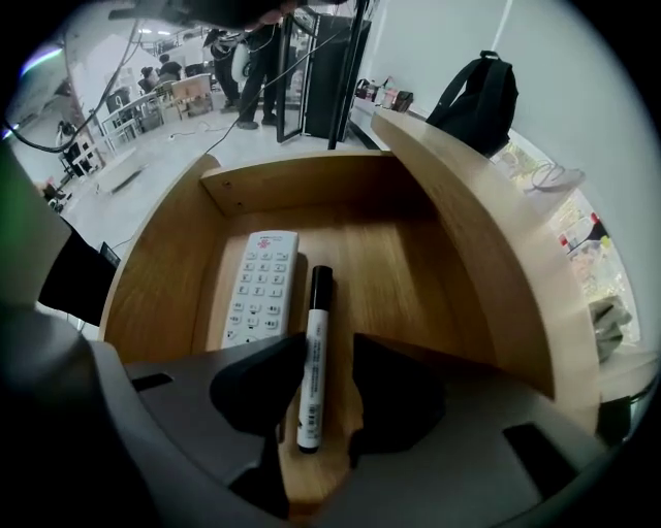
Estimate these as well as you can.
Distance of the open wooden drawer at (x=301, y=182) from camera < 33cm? Yes.
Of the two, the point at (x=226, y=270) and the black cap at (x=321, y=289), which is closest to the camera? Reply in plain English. The nearer one is the black cap at (x=321, y=289).
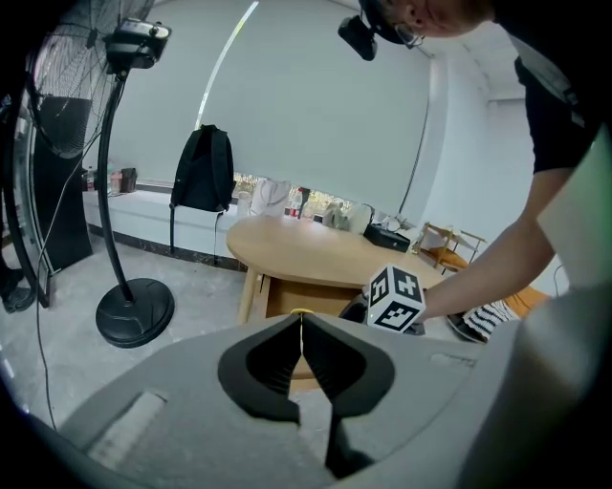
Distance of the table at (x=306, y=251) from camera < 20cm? No.
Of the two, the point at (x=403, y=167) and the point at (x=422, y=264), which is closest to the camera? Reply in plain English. The nearer one is the point at (x=422, y=264).
